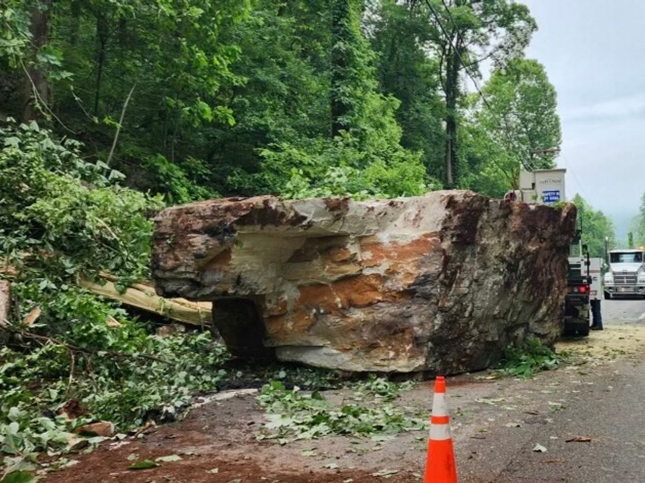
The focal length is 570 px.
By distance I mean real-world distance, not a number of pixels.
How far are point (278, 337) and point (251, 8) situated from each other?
11.9 meters

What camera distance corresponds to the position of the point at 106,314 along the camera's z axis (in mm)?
8035

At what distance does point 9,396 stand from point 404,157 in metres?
17.0

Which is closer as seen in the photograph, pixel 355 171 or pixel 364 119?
pixel 355 171

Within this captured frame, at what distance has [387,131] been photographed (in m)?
22.5

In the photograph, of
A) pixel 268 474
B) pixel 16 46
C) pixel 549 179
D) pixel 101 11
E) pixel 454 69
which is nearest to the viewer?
pixel 268 474

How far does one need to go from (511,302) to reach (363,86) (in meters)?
13.8

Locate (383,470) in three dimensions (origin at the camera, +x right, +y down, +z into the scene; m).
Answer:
(0.45, 1.70, 4.21)

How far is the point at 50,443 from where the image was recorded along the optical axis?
4901 millimetres

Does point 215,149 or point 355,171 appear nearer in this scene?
point 355,171

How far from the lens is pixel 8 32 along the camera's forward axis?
32.2ft

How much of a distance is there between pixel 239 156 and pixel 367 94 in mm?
6194

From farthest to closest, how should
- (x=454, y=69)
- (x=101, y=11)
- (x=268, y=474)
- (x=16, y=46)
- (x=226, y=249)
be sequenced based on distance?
(x=454, y=69), (x=101, y=11), (x=16, y=46), (x=226, y=249), (x=268, y=474)

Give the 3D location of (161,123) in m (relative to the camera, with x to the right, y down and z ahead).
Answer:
(-4.79, -3.52, 17.18)

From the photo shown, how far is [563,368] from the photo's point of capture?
8833mm

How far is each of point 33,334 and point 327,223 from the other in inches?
153

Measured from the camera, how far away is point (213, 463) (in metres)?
4.50

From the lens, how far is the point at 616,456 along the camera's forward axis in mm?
4469

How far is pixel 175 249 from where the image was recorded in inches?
284

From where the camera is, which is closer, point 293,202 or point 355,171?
point 293,202

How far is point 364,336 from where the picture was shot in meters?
7.54

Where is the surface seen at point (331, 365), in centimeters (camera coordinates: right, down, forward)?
(12, 168, 767)

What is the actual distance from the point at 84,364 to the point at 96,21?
43.1 feet
